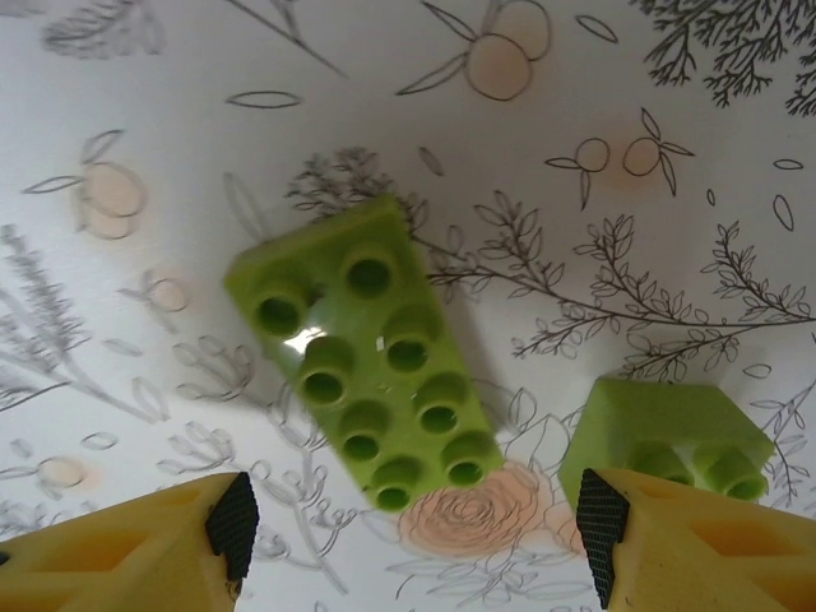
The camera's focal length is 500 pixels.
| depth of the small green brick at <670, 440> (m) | 0.097 |
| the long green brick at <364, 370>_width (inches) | 1.2 |
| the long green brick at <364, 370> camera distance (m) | 0.092 |
